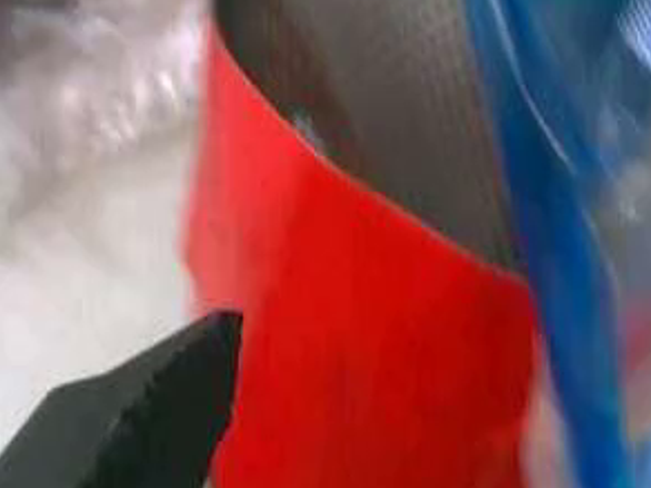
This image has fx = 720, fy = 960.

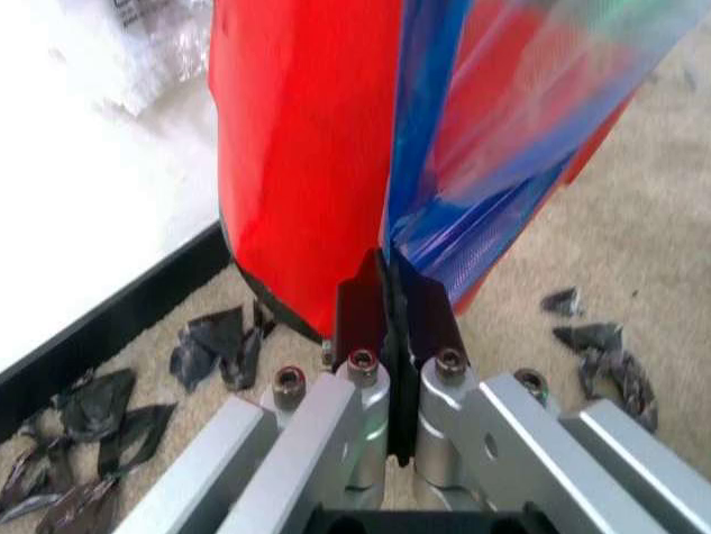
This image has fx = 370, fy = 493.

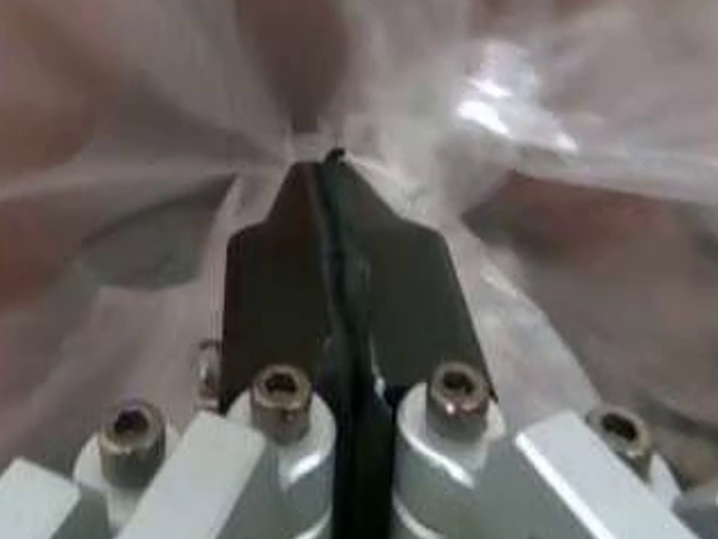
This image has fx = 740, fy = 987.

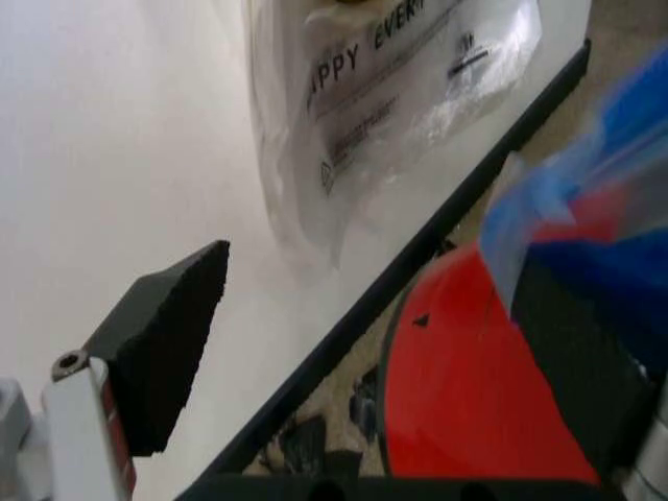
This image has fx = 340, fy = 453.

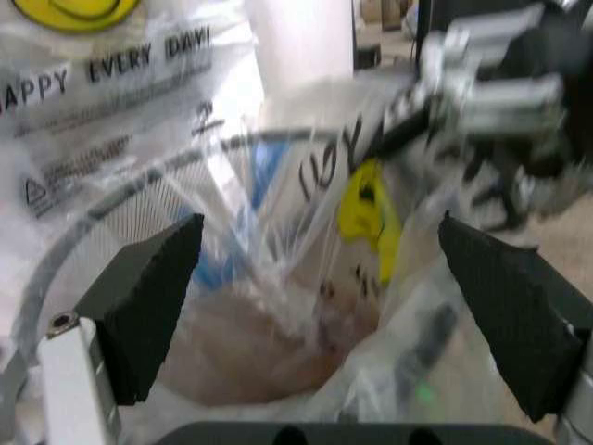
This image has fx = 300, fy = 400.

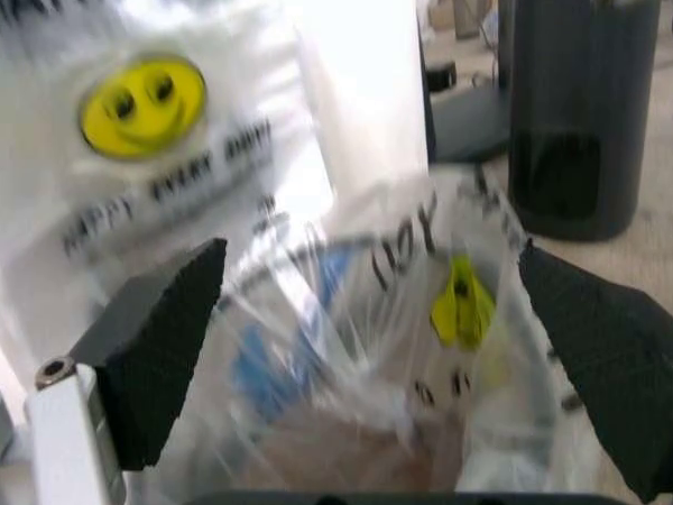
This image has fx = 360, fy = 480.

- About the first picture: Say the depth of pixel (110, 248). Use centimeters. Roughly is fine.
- approximately 47 centimeters
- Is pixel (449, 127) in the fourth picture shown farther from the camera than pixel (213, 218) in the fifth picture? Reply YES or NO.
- YES
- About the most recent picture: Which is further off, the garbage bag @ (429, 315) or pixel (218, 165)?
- pixel (218, 165)
